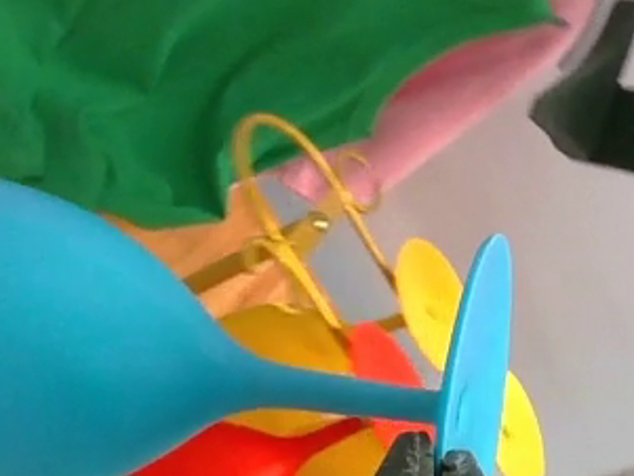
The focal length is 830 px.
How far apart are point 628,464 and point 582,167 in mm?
413

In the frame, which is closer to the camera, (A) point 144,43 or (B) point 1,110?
(B) point 1,110

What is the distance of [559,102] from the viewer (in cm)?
45.9

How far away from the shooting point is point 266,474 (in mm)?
353

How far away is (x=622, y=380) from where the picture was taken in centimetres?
98.1

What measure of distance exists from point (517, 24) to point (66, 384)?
551mm

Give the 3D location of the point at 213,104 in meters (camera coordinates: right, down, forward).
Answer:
(-0.081, -0.107, 0.710)

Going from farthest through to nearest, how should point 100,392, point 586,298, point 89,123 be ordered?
point 586,298 > point 89,123 > point 100,392

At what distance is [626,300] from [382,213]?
311 mm

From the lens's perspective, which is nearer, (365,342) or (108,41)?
(365,342)

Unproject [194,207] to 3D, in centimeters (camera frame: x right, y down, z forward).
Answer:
(-9.8, -2.3, 71.0)

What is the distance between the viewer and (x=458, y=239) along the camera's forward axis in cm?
98.8

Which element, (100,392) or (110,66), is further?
(110,66)

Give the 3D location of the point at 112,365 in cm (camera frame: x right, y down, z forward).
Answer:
(-4.1, 2.6, 17.1)

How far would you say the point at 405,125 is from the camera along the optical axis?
737mm

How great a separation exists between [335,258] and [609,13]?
60.8 cm

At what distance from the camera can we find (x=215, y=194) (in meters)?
0.707

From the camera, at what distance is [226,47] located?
69.6 cm

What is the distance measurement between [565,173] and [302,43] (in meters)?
0.378

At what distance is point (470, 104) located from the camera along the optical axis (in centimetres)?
71.6

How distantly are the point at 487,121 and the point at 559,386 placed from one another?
0.353m

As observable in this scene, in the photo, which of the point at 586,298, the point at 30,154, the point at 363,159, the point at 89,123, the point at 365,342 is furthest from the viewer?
the point at 586,298

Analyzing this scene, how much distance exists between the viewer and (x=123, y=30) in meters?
0.684
